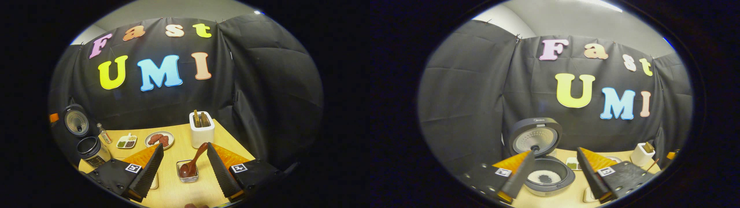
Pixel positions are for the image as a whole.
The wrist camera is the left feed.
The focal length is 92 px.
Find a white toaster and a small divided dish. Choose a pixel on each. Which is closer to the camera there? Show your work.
White toaster: pixel (202, 131), depth ≈ 42.7 cm
Small divided dish: pixel (126, 141), depth ≈ 53.0 cm
Depths: 42.7 < 53.0
Closer: white toaster
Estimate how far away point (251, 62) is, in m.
0.59
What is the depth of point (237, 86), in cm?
86.6
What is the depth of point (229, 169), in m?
0.06
